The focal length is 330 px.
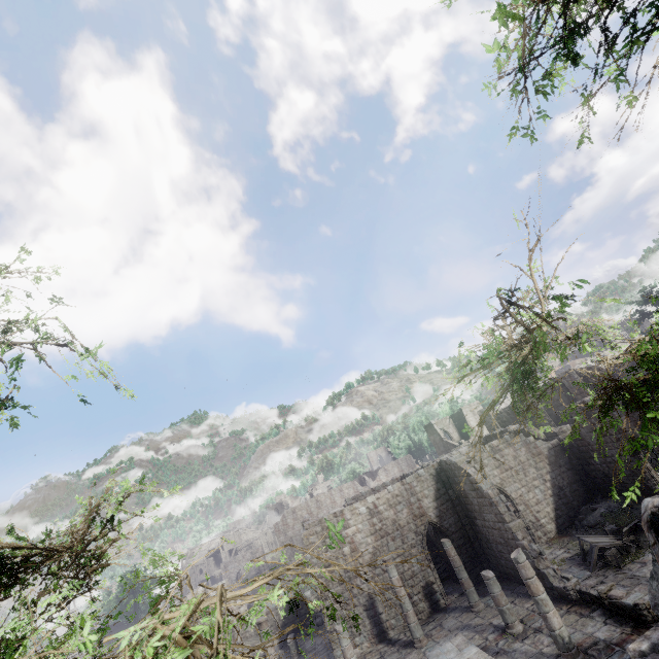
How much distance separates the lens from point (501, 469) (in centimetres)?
2331

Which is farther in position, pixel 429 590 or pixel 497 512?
pixel 429 590

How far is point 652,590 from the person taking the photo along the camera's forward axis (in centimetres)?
493

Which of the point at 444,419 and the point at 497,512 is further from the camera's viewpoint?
the point at 444,419

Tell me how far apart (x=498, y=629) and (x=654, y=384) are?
64.1 ft

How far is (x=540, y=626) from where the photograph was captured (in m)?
13.8

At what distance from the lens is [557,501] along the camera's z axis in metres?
22.6

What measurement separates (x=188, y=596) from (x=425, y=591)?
18.8 m

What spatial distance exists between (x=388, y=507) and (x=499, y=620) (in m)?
7.73

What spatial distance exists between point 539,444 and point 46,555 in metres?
28.3

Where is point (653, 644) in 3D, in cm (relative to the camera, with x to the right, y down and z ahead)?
(397, 385, 404)

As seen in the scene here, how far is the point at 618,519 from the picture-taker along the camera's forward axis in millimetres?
18984

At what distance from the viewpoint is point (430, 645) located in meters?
16.0

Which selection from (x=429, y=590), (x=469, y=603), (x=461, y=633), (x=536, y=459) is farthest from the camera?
(x=536, y=459)

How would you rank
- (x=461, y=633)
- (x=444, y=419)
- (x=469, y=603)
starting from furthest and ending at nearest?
(x=444, y=419) → (x=469, y=603) → (x=461, y=633)

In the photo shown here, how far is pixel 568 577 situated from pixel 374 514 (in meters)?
10.3

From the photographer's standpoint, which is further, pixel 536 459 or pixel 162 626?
pixel 536 459

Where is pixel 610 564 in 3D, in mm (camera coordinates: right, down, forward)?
(13485, 11308, 15836)

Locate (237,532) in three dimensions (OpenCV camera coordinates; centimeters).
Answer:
(-2091, 4613, 7475)

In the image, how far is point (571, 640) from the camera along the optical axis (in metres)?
11.3

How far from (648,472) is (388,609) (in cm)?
1722

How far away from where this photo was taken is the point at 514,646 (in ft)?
43.7

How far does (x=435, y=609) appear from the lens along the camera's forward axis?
19328 mm
